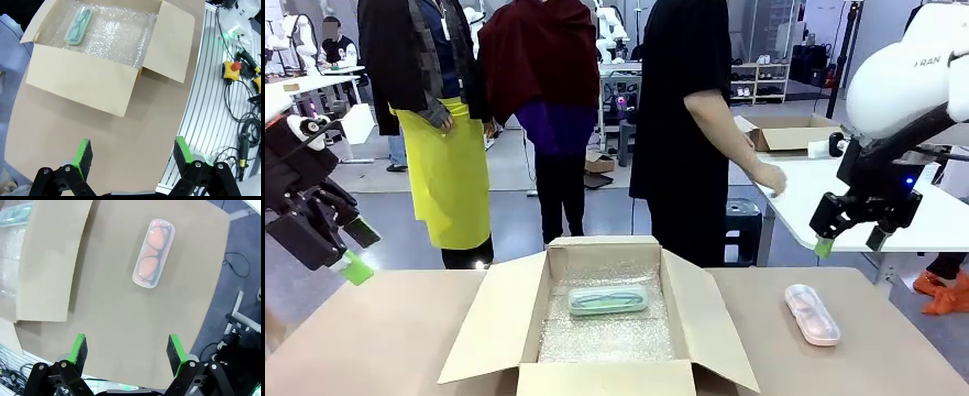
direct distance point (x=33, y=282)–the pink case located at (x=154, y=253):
285 millimetres
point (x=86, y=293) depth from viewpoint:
359 millimetres
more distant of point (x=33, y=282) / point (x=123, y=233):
Point (x=123, y=233)
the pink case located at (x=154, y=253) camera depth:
335 millimetres
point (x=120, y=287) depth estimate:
356 millimetres
